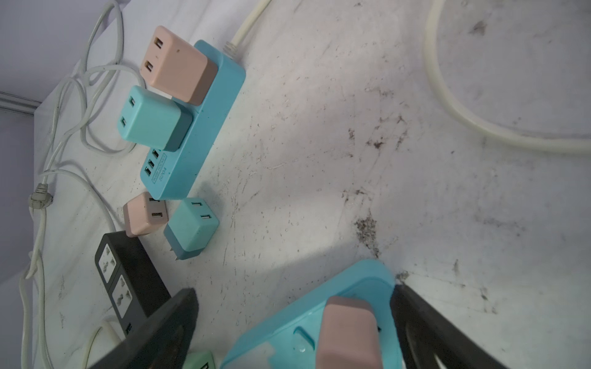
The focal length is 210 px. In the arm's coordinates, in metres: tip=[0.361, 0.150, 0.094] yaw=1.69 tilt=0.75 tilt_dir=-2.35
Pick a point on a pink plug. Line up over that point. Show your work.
Pink plug: at (348, 329)
Where the gripper would land: (339, 256)
Gap right in the picture ~ 0.022 m
Gap up in the picture ~ -0.015 m
Picture right, in the arm's axes = (cos(yaw), sin(yaw)) = (cos(1.69), sin(1.69)) = (-0.119, 0.993)
Picture up, in the arm's axes = (-sin(yaw), cos(yaw)) = (-0.993, -0.119)
Move = gap right * picture right + gap up * picture up = 0.022 * (-0.119, 0.993) + (-0.015) * (-0.993, -0.119) = (0.012, 0.024) m
New position = tip + move = (0.361, 0.150) + (0.012, 0.024) = (0.373, 0.174) m
Length of the move = sqrt(0.012**2 + 0.024**2) = 0.027 m
Lined up already (within 0.02 m)? 0.027 >= 0.02, so no
